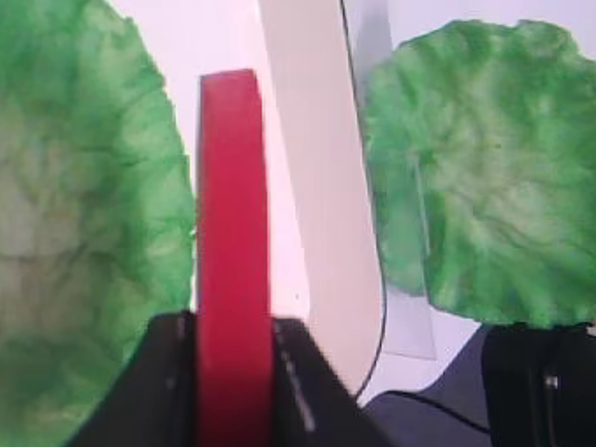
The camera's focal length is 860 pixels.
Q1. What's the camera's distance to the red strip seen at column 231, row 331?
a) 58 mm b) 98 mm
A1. b) 98 mm

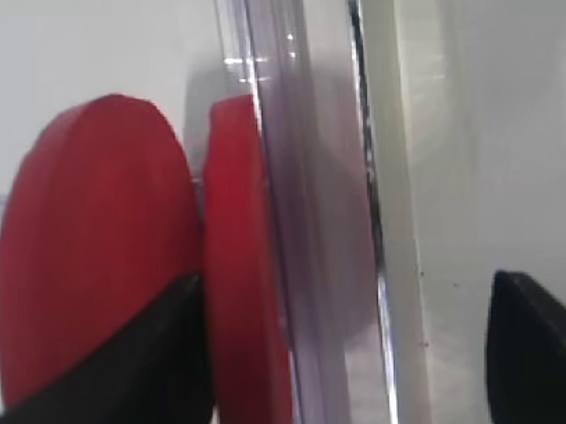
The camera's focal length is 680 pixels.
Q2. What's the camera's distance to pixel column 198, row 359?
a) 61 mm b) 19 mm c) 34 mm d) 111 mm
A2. d) 111 mm

